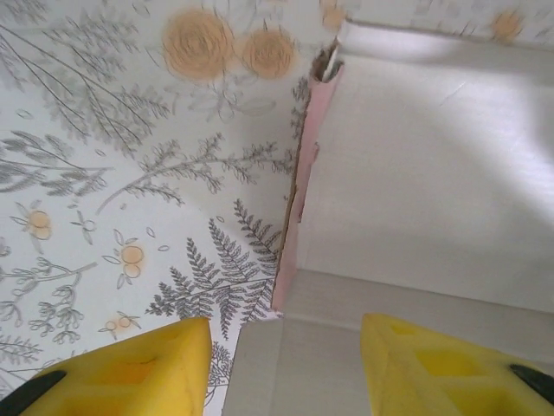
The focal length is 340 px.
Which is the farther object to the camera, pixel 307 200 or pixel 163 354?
pixel 307 200

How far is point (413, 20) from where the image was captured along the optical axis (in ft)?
0.65

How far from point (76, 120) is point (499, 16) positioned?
257 mm

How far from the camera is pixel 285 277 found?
0.20 meters

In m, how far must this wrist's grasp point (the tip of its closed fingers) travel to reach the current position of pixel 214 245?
0.12

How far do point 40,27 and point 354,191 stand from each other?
203mm

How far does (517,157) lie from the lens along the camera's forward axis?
20.7cm

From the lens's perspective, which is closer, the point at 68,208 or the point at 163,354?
the point at 163,354

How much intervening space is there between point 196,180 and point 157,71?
6.6 cm

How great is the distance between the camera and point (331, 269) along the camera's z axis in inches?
8.33

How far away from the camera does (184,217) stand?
0.669 ft

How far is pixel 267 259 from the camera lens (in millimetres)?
209

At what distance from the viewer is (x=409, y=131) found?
203 millimetres

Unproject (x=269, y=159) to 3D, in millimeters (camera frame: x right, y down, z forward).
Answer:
(-6, -29, 202)

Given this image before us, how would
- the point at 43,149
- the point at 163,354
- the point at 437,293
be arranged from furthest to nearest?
the point at 437,293
the point at 43,149
the point at 163,354

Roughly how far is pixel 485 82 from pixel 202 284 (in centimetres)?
21.1

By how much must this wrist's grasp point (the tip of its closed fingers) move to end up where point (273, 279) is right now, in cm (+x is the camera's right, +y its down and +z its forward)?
(-0.6, 1.0, 11.6)

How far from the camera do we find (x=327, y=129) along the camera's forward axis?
0.20m

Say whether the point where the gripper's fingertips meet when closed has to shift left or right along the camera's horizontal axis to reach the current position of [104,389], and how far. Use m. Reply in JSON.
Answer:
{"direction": "left", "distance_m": 0.033}

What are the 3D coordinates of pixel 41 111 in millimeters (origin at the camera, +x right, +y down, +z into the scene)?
(-138, -56, 193)

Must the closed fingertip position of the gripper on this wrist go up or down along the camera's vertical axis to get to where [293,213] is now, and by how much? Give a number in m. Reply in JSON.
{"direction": "up", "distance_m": 0.031}

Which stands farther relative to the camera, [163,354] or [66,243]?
[66,243]

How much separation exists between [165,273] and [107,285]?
3.7cm

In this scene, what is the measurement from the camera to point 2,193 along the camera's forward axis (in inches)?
7.76

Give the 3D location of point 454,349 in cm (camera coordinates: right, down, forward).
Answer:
(3.7, 3.0, 7.0)

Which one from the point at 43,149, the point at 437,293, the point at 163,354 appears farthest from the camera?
the point at 437,293

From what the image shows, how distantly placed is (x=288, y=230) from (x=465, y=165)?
4.57 inches
